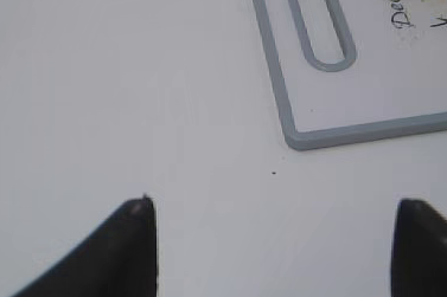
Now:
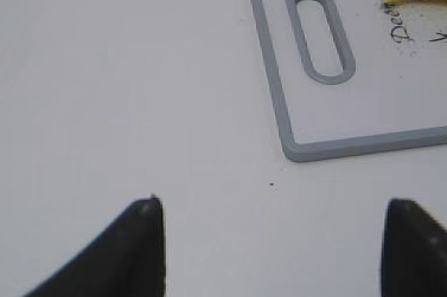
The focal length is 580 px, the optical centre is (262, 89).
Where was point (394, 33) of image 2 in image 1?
[394, 19]
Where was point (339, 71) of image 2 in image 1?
[340, 58]
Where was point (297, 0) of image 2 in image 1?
out of view
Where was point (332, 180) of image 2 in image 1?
[335, 168]
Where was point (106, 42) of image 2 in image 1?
[104, 33]
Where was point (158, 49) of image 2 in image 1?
[157, 39]
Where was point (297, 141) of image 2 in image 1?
[298, 129]
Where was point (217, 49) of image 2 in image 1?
[217, 38]
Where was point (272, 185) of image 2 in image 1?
[274, 174]
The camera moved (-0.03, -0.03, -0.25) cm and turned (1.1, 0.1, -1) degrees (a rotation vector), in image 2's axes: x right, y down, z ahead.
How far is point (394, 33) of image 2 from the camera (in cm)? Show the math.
Match in image 1: (394, 19)
Lens distortion: small
Corrected for the turn = (394, 19) rotated by (-1.1, -0.1, 1) degrees = (394, 33)
Parallax in x = 394 - 394 = 0 px, too small to triangulate
Estimated depth ≈ 46.4 cm
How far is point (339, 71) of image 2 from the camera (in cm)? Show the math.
Match in image 1: (340, 58)
Lens distortion: small
Corrected for the turn = (340, 58) rotated by (-1.1, -0.1, 1) degrees = (339, 71)
Parallax in x = 339 - 339 = 0 px, too small to triangulate
Estimated depth ≈ 44.3 cm
